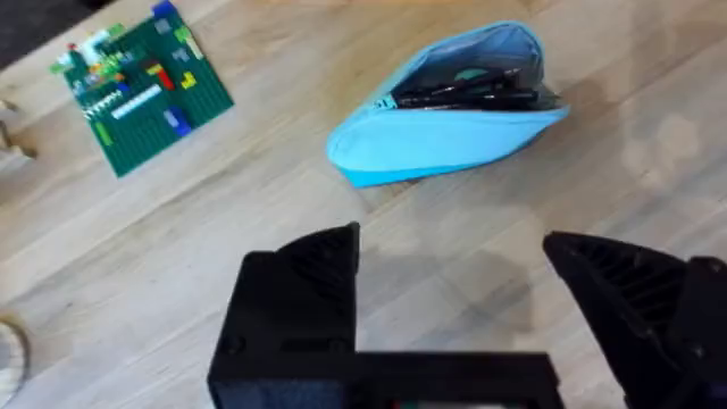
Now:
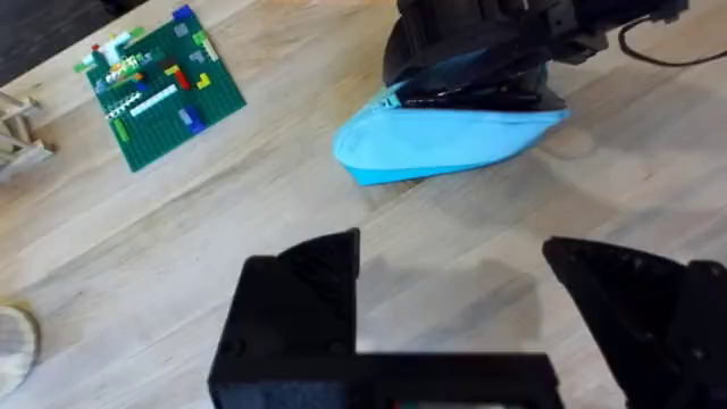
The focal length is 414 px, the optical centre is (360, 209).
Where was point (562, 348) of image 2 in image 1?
[563, 346]
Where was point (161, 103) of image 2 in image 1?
[145, 105]
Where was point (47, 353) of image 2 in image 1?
[37, 368]
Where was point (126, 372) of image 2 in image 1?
[121, 384]
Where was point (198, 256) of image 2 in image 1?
[190, 263]
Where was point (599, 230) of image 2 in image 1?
[598, 225]
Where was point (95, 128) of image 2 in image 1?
[76, 132]
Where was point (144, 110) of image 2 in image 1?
[127, 112]
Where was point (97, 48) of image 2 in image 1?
[73, 47]
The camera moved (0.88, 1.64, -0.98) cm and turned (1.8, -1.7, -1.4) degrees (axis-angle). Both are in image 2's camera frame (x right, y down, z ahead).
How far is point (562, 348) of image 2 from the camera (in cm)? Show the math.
Match in image 1: (563, 346)
Lens distortion: small
Without the rotation = (563, 346) rotated by (-1.8, 1.7, 1.4) degrees = (577, 368)
Disparity in y = 368 - 348 = 20 px
Pixels from centre = 368 - 209 = 159 px
Depth = (focal length * move down - pixels from centre * move ahead) / disparity = (414 * 1.64 - 159 * (-0.98)) / 20 = (678.96 - (-155.82)) / 20 = 834.78 / 20 = 41.7 cm
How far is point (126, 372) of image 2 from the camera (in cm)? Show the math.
Match in image 1: (121, 384)
Lens distortion: small
Without the rotation = (121, 384) rotated by (-1.8, 1.7, 1.4) degrees = (130, 391)
Disparity in y = 391 - 372 = 19 px
Pixels from centre = 391 - 209 = 182 px
Depth = (focal length * move down - pixels from centre * move ahead) / disparity = (414 * 1.64 - 182 * (-0.98)) / 19 = (678.96 - (-178.36)) / 19 = 857.32 / 19 = 45.1 cm
